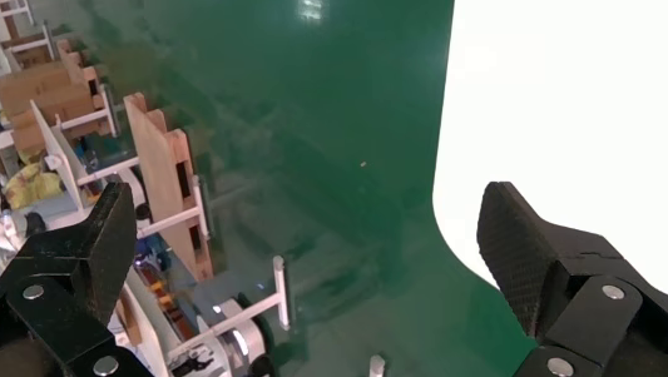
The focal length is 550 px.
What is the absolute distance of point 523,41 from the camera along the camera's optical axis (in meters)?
0.338

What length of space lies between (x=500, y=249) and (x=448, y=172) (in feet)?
0.964

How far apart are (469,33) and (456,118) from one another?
0.066 metres

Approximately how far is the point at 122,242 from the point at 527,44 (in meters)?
0.278

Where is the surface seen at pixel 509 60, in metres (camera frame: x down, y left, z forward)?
(-0.080, -0.109, 0.351)

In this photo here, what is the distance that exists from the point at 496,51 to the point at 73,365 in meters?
0.330

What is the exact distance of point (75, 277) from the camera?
112 millimetres

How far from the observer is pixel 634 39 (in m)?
0.286

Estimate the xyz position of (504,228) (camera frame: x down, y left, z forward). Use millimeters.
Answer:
(10, -44, 147)

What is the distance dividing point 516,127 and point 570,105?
0.042 metres

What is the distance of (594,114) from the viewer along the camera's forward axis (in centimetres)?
32.1

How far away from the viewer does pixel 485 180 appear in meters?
0.409

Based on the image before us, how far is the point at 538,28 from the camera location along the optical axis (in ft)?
1.069

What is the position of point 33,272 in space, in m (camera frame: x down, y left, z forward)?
(0.018, 0.063, 0.109)

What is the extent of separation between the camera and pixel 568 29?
312 millimetres

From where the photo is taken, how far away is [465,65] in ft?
1.247

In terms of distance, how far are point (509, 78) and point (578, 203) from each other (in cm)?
8.9

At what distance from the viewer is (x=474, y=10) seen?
0.354m
